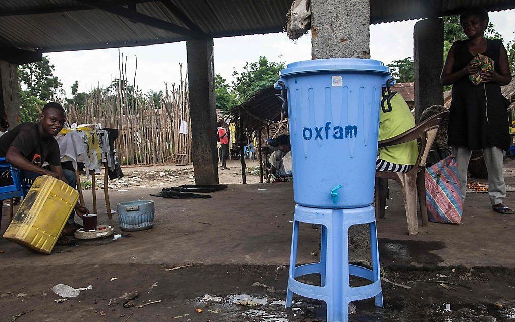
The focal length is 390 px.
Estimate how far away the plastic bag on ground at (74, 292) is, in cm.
248.6
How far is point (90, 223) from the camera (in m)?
3.78
